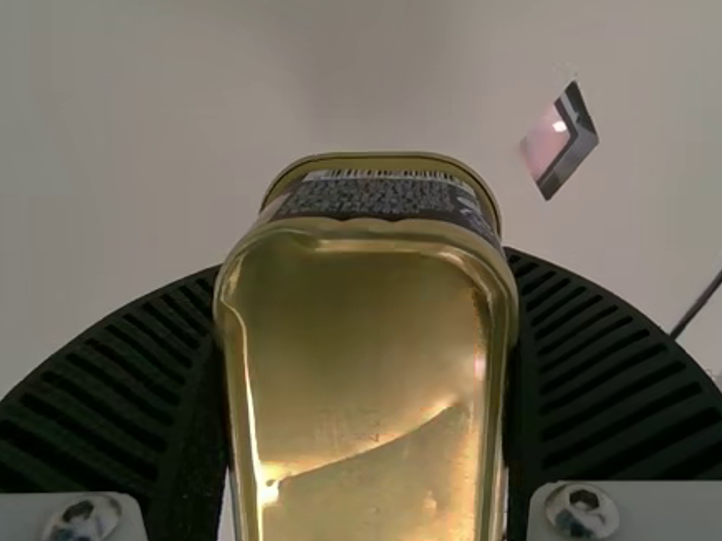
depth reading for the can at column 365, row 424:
11 centimeters.
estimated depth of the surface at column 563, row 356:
10 centimeters.
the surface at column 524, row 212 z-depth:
38 centimeters.
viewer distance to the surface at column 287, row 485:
11 centimeters.
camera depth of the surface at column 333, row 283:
10 centimeters.
